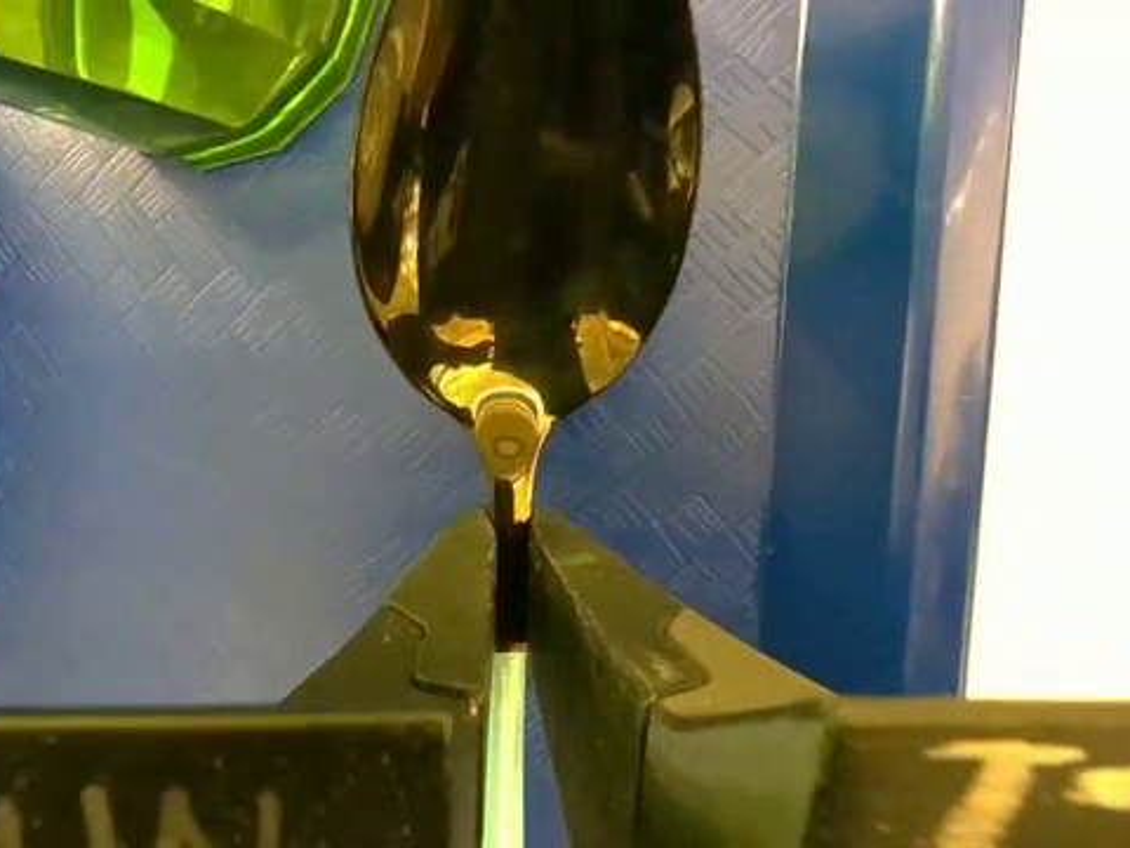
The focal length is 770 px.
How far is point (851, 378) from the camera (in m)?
0.11
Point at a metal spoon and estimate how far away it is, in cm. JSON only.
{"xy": [533, 114], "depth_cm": 9.2}
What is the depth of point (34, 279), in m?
0.15
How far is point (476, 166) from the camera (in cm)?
9.4
